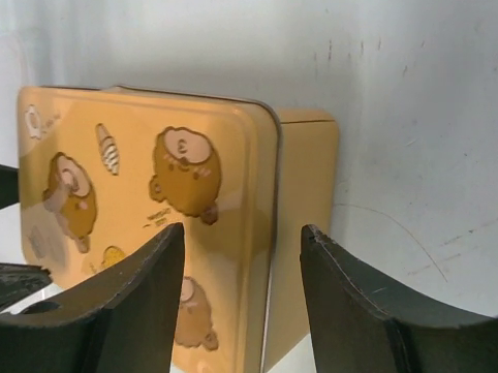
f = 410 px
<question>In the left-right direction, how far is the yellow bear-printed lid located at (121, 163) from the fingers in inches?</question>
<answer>left: 2.2 inches</answer>
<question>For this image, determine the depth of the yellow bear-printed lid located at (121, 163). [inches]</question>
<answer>7.4 inches</answer>
